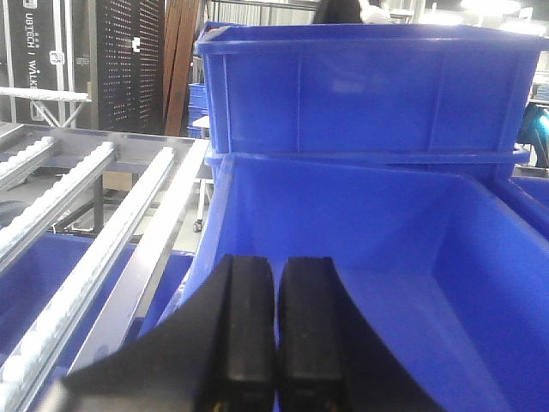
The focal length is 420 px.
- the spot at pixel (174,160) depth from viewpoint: 105.4 cm
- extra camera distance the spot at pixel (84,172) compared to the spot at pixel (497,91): 32.3 cm
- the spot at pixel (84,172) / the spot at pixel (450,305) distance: 74.7 cm
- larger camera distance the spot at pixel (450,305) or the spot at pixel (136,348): the spot at pixel (450,305)
